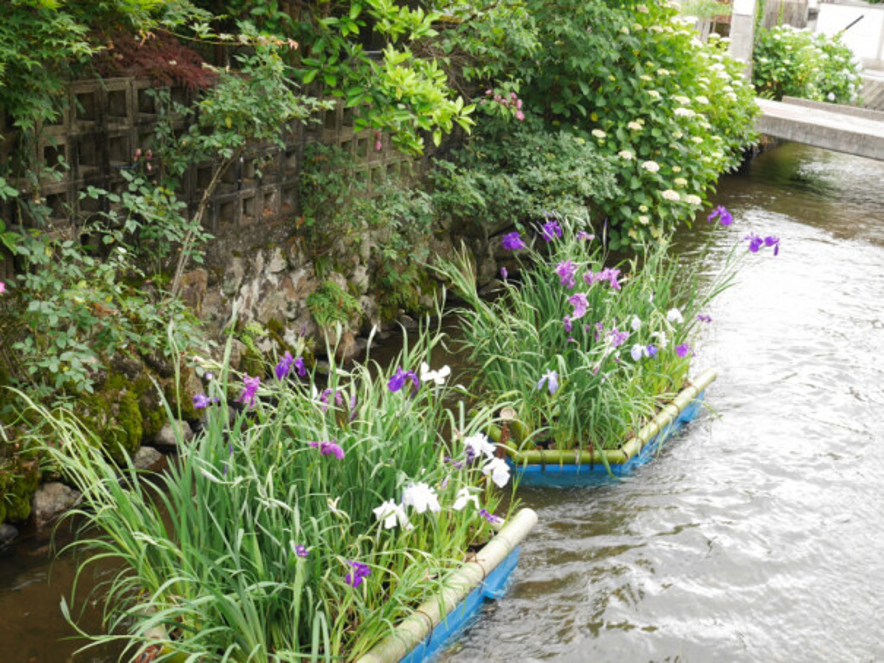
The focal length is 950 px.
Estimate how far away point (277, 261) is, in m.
5.801
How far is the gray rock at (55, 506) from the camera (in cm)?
421.9
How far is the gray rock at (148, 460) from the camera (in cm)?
474.2
